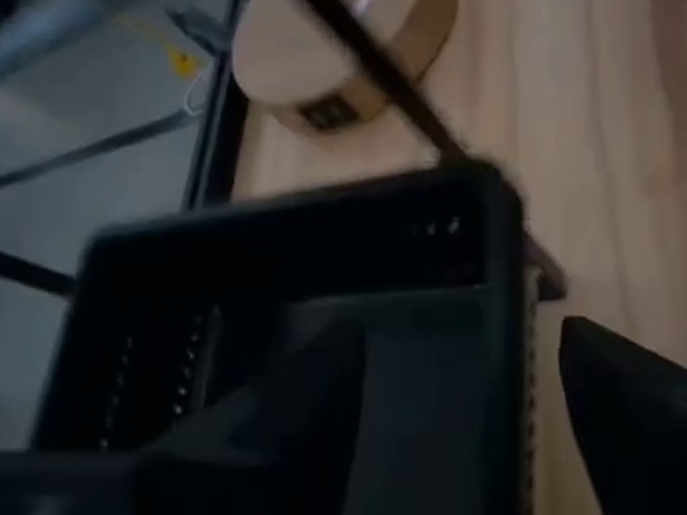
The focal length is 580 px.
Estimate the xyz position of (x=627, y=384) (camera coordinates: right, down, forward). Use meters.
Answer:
(0.040, 0.018, 0.076)

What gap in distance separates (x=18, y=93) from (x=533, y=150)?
3.57 m

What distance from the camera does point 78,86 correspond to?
283.4cm

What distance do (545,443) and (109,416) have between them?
166mm

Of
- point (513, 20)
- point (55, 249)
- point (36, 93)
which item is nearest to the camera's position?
point (513, 20)

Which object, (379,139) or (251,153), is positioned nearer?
(379,139)

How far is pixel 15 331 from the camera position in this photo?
2.38 meters

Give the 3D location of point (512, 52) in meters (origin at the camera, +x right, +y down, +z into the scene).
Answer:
(0.090, -0.109, 0.294)

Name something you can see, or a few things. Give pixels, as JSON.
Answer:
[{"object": "side wall", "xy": [521, 348]}]

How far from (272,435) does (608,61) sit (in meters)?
0.26

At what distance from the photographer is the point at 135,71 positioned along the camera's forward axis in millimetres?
2552

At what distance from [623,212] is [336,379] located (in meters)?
0.19

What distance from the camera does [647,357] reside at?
0.08 meters

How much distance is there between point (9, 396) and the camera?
7.232ft

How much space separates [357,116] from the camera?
0.34m

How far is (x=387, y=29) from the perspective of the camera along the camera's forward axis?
31.5 centimetres

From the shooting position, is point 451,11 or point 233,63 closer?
point 451,11

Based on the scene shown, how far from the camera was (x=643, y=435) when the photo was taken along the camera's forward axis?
7.2 centimetres
